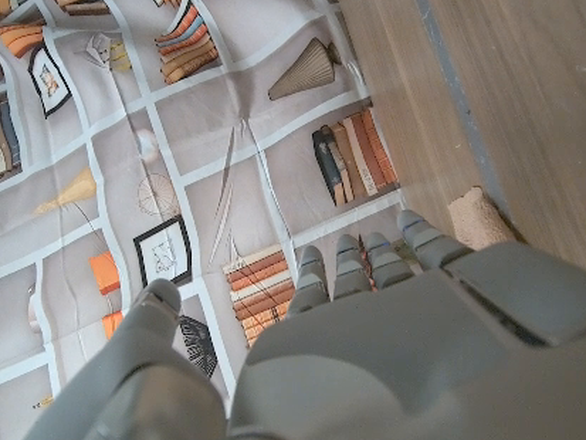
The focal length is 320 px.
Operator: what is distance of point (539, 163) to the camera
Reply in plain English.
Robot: Roughly 17.1 centimetres.
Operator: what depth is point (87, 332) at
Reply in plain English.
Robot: I'd estimate 55.4 centimetres.
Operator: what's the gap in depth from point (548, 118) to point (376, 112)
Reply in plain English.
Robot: The gap is 34.1 centimetres.
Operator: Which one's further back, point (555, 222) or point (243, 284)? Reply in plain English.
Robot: My answer is point (243, 284).
